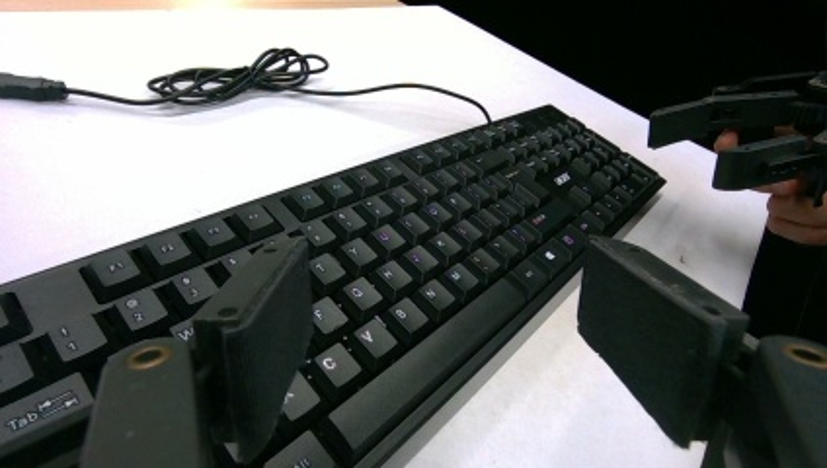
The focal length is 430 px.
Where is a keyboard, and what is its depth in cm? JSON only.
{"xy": [445, 229], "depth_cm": 23.3}
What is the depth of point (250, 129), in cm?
27.9
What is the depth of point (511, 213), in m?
0.254
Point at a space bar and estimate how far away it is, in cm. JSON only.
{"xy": [369, 414], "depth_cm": 14.7}
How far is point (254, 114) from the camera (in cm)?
29.5
